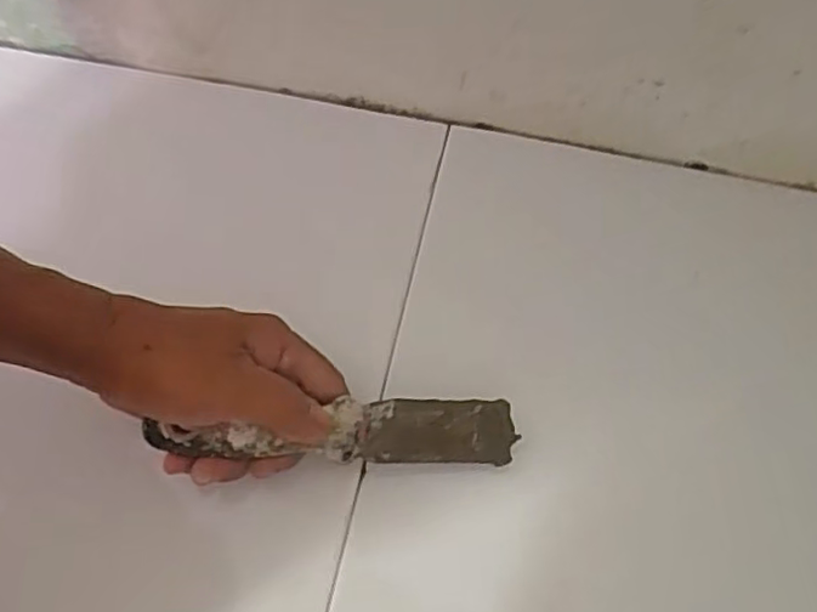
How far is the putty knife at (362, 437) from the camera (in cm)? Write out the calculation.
Opposite edges: (143, 433), (517, 433)
True size across the line of sight ≈ 19.3 cm
Apparent size = 517 - 143 = 374 px
Focal length ≈ 770 px
Distance = focal length · true size / apparent size = 770 · 19.3 / 374 = 39.7 cm
